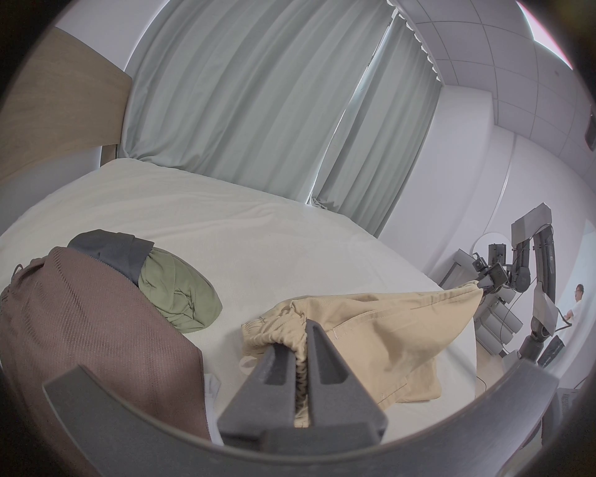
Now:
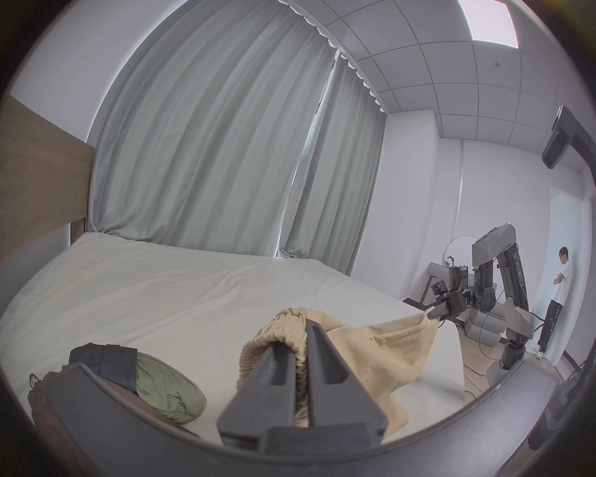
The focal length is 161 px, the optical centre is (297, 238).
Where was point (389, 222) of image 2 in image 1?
[427, 196]
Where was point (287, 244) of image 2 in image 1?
[320, 194]
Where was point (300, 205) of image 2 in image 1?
[340, 156]
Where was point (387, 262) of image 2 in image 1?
[416, 237]
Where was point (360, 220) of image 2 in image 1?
[397, 187]
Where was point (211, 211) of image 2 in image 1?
[248, 146]
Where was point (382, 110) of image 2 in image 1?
[438, 79]
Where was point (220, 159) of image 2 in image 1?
[263, 93]
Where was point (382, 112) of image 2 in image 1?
[438, 81]
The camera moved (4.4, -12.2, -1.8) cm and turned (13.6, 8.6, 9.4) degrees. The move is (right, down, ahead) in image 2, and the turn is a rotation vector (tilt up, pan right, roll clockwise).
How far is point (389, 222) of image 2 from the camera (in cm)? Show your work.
In image 1: (427, 196)
Lens distortion: too large to triangulate
Depth ≈ 202.7 cm
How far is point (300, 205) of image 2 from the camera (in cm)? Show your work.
In image 1: (340, 156)
Lens distortion: too large to triangulate
Depth ≈ 150.0 cm
